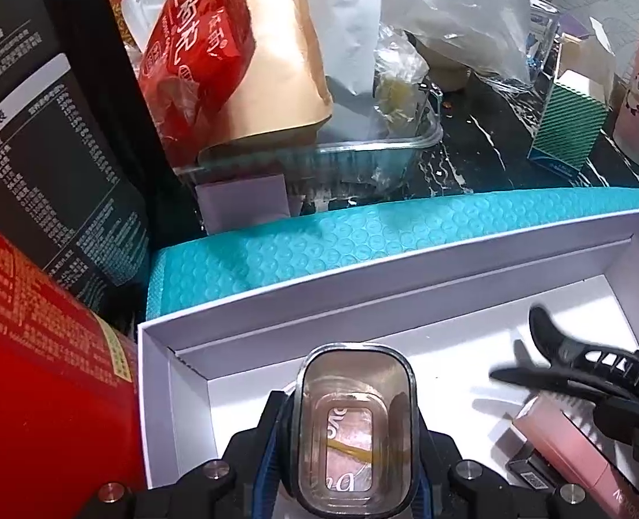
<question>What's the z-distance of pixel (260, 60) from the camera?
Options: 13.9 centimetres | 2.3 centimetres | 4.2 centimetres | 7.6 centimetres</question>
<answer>13.9 centimetres</answer>
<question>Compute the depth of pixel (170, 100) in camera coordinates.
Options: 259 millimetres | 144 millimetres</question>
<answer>144 millimetres</answer>
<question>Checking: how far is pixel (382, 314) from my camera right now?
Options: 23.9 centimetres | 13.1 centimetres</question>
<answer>13.1 centimetres</answer>
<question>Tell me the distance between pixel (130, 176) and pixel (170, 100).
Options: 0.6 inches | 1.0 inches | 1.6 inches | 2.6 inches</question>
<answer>1.6 inches</answer>
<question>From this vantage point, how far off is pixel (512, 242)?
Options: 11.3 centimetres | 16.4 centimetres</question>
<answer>11.3 centimetres</answer>
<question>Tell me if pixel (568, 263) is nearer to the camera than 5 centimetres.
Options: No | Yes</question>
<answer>No</answer>
